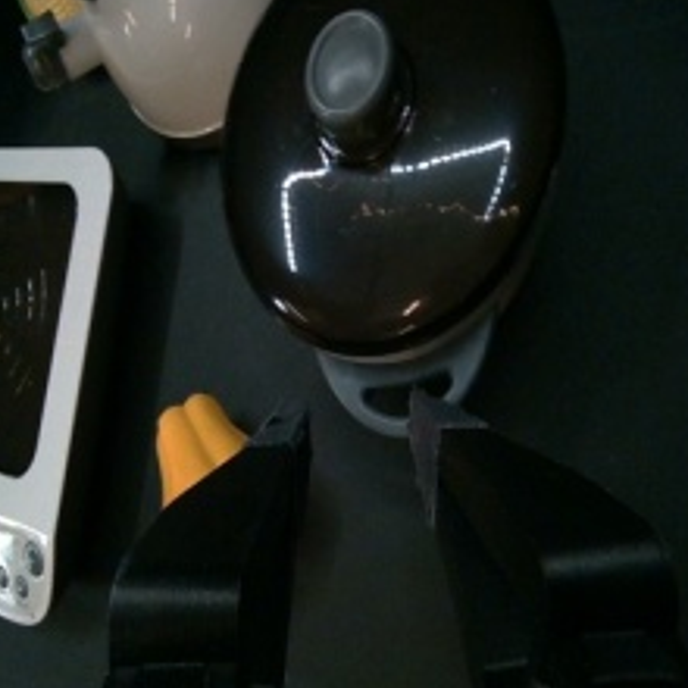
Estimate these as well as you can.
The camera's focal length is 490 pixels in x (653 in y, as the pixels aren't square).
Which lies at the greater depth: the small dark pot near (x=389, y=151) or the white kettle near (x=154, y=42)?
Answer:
The white kettle.
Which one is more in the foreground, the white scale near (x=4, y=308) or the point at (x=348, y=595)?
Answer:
The point at (x=348, y=595).
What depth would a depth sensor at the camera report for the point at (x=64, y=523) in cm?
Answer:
22.7 centimeters.
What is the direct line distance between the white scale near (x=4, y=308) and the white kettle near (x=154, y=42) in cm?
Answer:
13.1 centimeters.
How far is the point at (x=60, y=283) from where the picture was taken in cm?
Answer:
24.0 centimeters.
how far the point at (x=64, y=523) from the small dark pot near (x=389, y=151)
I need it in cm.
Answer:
19.8 centimeters.
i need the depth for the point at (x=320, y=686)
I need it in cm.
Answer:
20.3 centimeters.
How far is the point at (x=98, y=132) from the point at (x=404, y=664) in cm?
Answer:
27.7 centimeters.
